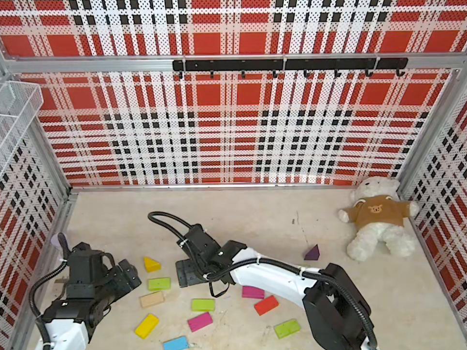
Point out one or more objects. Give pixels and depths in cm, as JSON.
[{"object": "yellow triangle block", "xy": [150, 265], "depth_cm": 102.4}, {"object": "blue rectangular block", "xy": [179, 343], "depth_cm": 88.4}, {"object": "white teddy bear brown shirt", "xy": [379, 215], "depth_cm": 105.8}, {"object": "natural wood rectangular block", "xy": [154, 298], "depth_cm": 96.6}, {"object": "magenta rectangular block", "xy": [196, 323], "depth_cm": 91.9}, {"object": "yellow rectangular block", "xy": [150, 322], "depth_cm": 91.6}]
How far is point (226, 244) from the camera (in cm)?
73.7
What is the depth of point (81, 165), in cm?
121.1
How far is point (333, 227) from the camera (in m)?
1.133
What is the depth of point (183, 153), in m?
1.188
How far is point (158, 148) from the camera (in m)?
1.173
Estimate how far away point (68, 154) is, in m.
1.165
